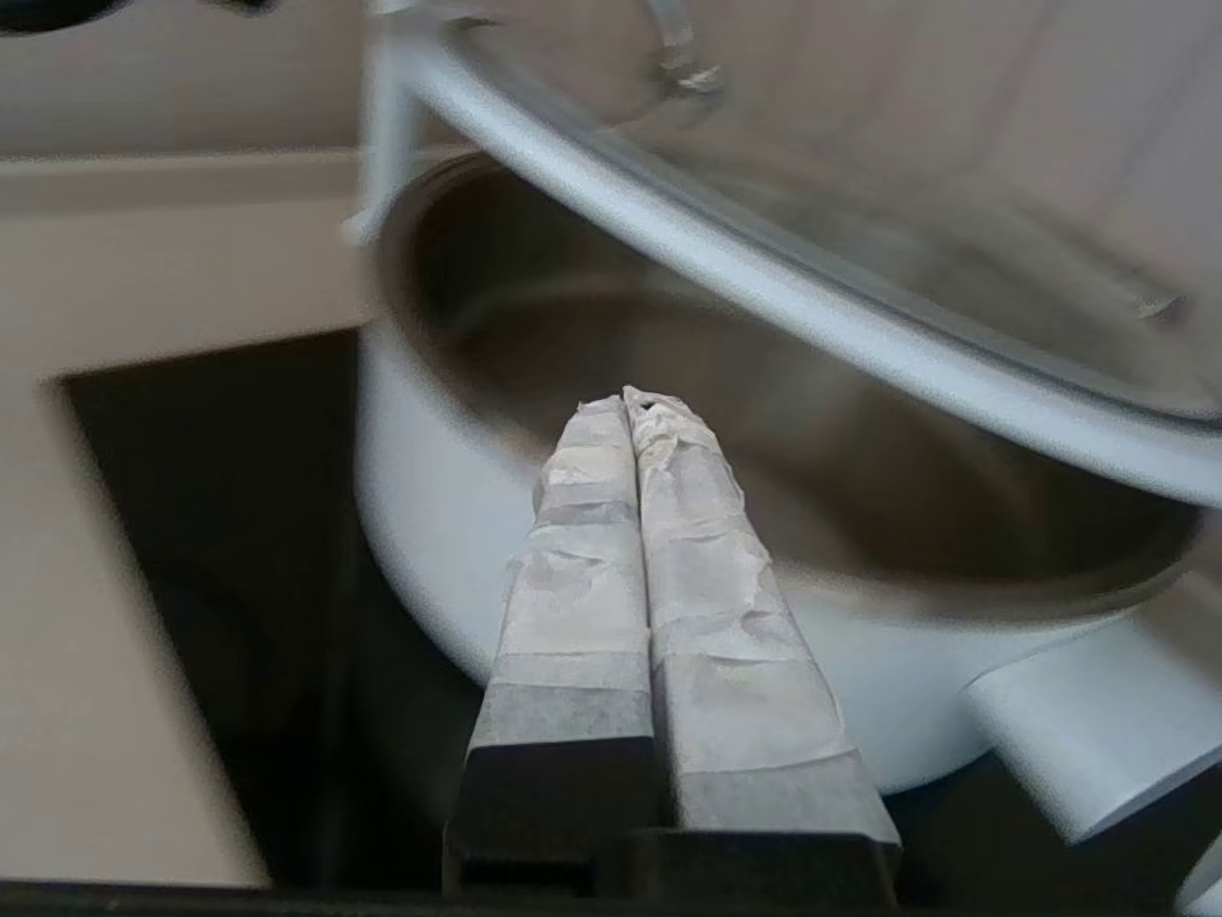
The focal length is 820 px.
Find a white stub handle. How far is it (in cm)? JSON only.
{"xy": [1109, 725], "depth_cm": 20.5}
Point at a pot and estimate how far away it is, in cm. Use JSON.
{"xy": [433, 511], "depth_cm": 26.7}
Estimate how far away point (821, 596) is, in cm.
20.5
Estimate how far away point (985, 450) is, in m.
0.379
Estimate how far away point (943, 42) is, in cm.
46.9
